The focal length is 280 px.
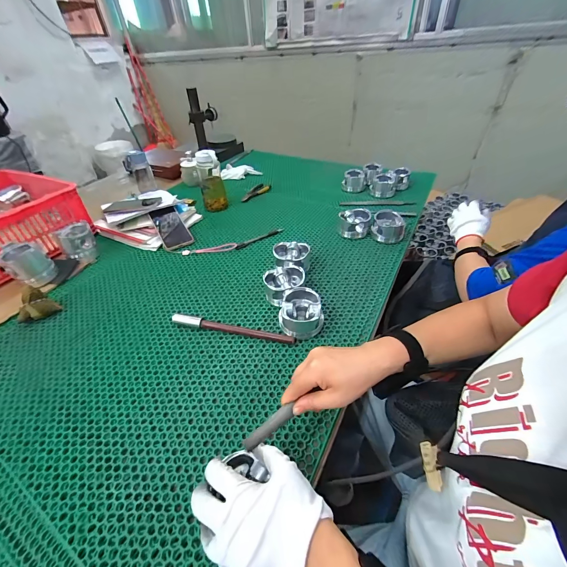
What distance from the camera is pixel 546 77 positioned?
1595 millimetres

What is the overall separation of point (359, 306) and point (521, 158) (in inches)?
81.32

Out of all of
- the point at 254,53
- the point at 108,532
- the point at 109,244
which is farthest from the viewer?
the point at 254,53

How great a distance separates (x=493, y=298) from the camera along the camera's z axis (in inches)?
14.88

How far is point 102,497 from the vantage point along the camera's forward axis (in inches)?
13.64

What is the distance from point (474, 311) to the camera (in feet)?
1.243

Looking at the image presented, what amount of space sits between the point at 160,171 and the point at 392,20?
1770 millimetres

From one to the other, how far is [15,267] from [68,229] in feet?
0.518

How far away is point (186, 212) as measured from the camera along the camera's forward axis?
33.98 inches

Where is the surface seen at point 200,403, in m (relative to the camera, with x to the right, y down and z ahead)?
(-0.130, 0.188, 0.436)

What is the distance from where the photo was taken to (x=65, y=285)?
0.671m

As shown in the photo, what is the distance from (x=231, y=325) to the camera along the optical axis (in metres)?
0.543

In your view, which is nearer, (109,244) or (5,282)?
(5,282)

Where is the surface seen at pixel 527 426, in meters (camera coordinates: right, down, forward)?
(0.183, 0.107, 0.209)

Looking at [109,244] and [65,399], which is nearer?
[65,399]

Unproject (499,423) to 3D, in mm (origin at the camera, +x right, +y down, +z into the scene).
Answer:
(177, 114, 227)

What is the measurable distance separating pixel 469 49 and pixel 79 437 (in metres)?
2.536

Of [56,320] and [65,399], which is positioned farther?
[56,320]

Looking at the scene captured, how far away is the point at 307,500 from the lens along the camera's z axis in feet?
0.881

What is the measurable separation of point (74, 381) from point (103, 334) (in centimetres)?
10.1

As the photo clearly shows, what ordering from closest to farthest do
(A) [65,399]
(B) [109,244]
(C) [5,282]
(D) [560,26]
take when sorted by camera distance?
1. (A) [65,399]
2. (C) [5,282]
3. (B) [109,244]
4. (D) [560,26]

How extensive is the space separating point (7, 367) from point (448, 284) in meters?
1.096

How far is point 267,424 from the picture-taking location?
34.6 centimetres
